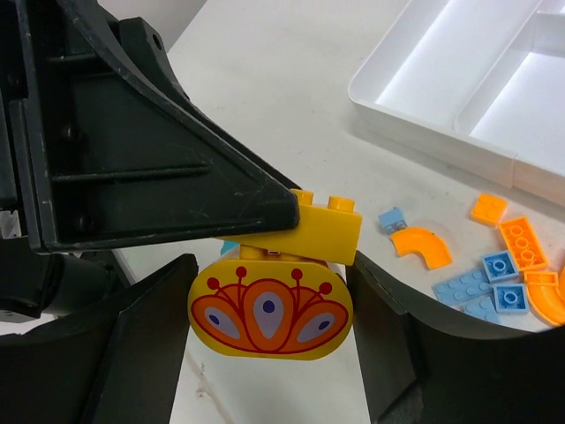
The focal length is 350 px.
Can you tell me which is farther away, the surface at (352, 251) or the surface at (506, 98)?
For the surface at (352, 251) versus the surface at (506, 98), the deeper object is the surface at (506, 98).
The surface at (16, 153) — depth (millimetres)?
The photo places the surface at (16, 153) at a depth of 107mm.
What's the camera's distance to the surface at (403, 133) (millimetres)?
From the viewpoint of this photo, the surface at (403, 133) is 260mm away.
